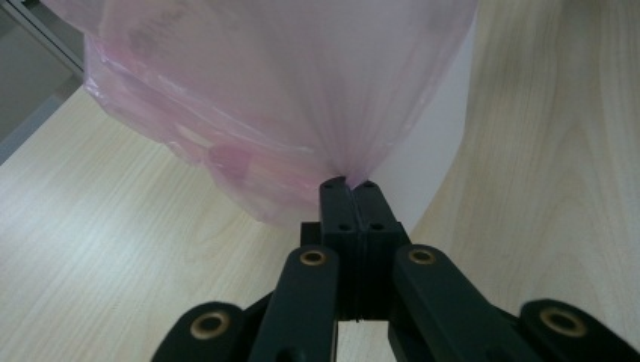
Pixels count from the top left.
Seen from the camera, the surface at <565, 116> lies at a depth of 18.2 centimetres.
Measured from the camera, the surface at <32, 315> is 22.6 centimetres away.
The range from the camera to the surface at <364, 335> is 15.3 centimetres.
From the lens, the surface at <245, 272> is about 19.3 centimetres away.
